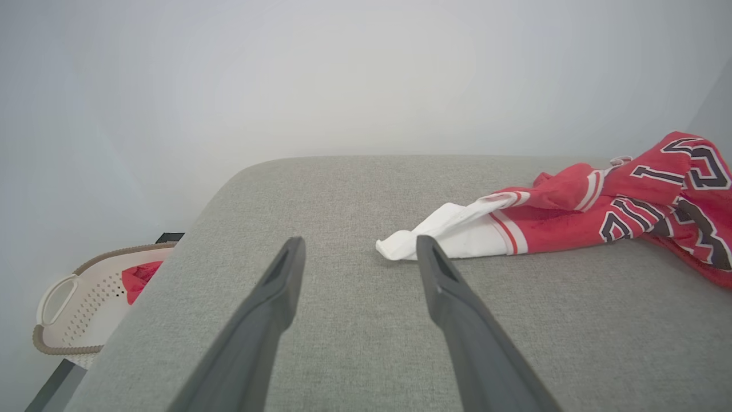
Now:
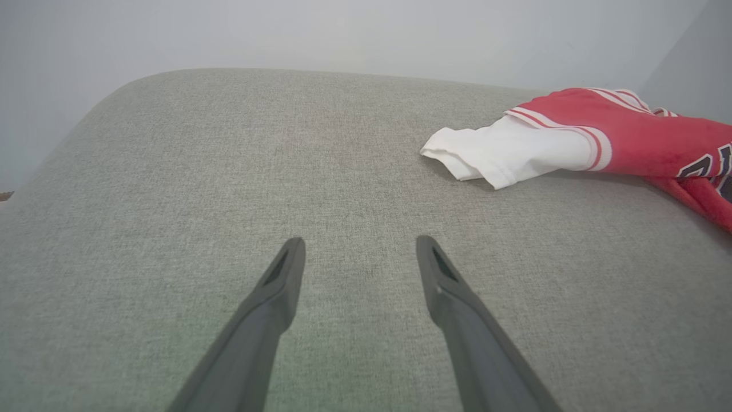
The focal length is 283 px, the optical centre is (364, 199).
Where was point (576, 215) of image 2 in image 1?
[581, 260]
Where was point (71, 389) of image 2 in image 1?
hidden
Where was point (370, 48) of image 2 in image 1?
[416, 132]
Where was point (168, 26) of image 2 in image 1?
[267, 127]
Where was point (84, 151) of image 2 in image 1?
[226, 218]
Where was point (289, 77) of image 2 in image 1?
[356, 163]
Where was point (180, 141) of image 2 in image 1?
[287, 211]
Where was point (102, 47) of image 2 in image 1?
[219, 142]
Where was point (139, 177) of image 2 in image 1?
[264, 235]
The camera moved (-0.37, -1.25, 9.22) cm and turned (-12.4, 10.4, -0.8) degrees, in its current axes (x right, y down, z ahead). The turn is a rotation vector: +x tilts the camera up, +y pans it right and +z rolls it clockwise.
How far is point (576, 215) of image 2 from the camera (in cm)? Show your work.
Same point in image 1: (581, 260)
Lens distortion: small
Corrected for the turn = (581, 260) rotated by (12.4, -10.4, 0.8) degrees = (505, 197)
Disparity in x = 505 − 576 = -71 px
Pixels from centre = 505 − 364 = 141 px
Depth = (focal length × move right − pixels from centre × move ahead) ÷ disparity = (283 × (-0.37) − 141 × 9.22) ÷ (-71) = (-104.71 − 1300.02) ÷ (-71) = -1404.73 ÷ (-71) = 19.8 cm
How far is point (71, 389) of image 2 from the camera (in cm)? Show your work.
Same point in image 1: hidden, so can't triangulate
Depth ≈ 11.9 cm
